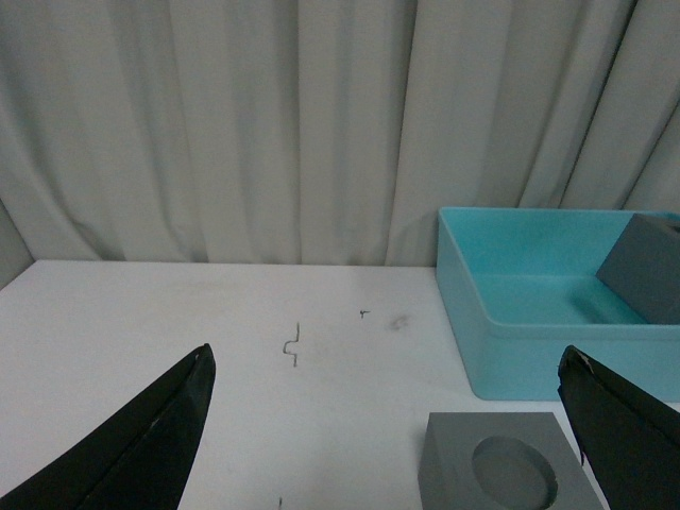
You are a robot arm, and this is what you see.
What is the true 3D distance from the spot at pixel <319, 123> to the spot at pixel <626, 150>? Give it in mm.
368
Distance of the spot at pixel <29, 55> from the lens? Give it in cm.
45.6
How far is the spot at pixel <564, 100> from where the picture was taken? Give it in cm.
46.8
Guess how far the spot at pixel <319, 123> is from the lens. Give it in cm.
48.2
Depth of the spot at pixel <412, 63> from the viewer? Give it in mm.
445
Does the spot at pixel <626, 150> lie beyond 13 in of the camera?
yep
